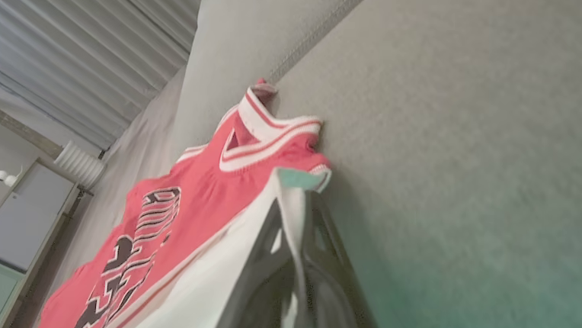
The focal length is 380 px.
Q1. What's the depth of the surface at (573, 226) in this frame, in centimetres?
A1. 11.0 centimetres

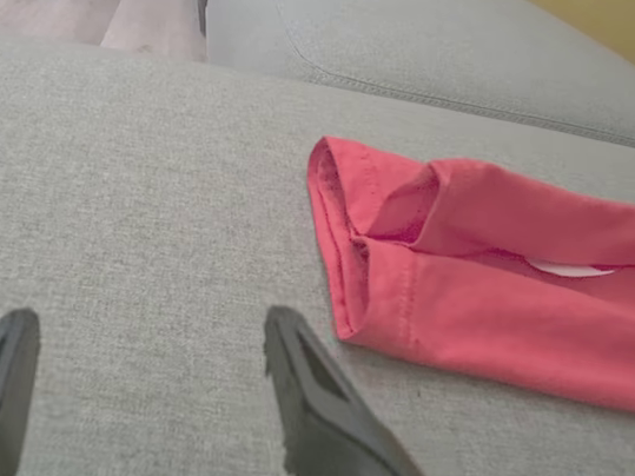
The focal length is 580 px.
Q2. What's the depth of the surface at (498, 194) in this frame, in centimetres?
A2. 23.0 centimetres

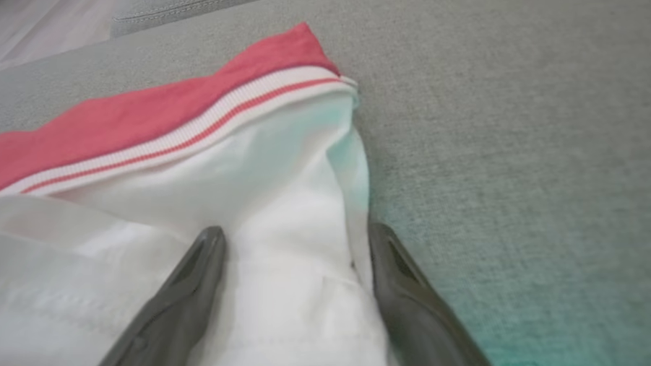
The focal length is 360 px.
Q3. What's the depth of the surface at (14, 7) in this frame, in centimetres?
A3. 180.9 centimetres

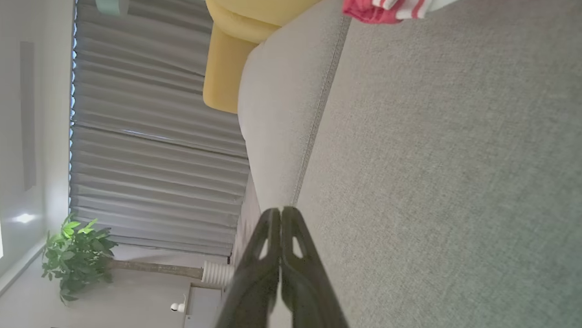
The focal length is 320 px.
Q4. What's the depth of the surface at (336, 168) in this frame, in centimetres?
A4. 31.0 centimetres

